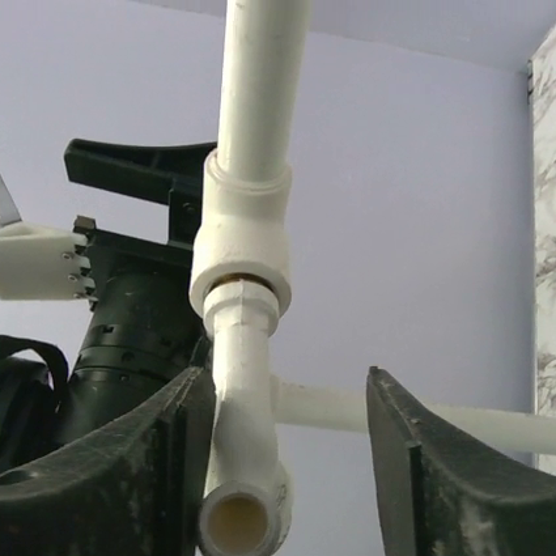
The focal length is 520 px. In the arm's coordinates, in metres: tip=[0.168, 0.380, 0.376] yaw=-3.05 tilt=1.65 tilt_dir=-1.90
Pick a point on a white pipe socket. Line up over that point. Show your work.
White pipe socket: at (241, 517)
Where the gripper would land: right of the image
Offset right in the image ≈ -0.023 m
Offset up in the image ≈ -0.030 m
Image right, in the arm's axes = (cos(yaw), sin(yaw)) = (cos(-3.05), sin(-3.05)) = (-0.996, -0.091)
Image up, in the arm's axes = (-sin(yaw), cos(yaw)) = (0.091, -0.996)
Move = offset right × image right + offset up × image up = -0.023 × (-0.996, -0.091) + (-0.030) × (0.091, -0.996) = (0.020, 0.032) m
Goal = tip + move = (0.168, 0.380) + (0.020, 0.032) = (0.188, 0.412) m
Distance to move = √(0.020² + 0.032²) = 0.038 m
Lined up before the move (within 0.02 m)? 0.038 ≥ 0.02, so no
